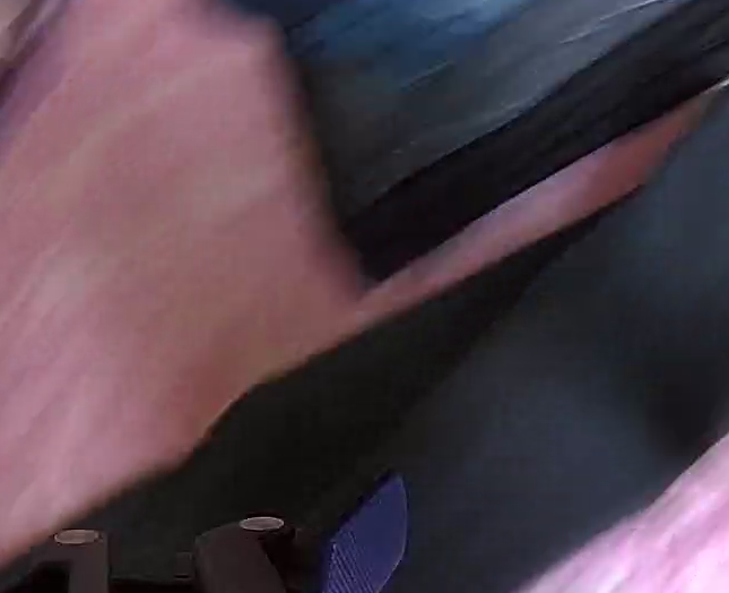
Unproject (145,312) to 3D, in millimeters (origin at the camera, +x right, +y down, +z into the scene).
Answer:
(-74, 5, 276)

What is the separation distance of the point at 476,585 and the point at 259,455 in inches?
2.82

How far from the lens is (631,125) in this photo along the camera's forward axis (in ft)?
0.655

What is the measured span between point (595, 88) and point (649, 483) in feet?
0.334

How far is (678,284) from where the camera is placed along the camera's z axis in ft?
0.558

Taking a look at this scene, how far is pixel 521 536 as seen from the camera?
164mm

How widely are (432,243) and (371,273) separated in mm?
18

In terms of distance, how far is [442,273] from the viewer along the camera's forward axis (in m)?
0.210

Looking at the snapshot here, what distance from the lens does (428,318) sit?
0.674 feet

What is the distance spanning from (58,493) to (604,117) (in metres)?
0.202

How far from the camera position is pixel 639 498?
157 mm

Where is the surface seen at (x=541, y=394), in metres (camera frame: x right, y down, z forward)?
(0.037, 0.021, 0.174)

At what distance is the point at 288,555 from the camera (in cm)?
10.0

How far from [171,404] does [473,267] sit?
101mm

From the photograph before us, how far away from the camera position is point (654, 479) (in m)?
0.157

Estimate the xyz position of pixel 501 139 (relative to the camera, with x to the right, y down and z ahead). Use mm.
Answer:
(35, -41, 216)

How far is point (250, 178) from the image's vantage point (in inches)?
10.94
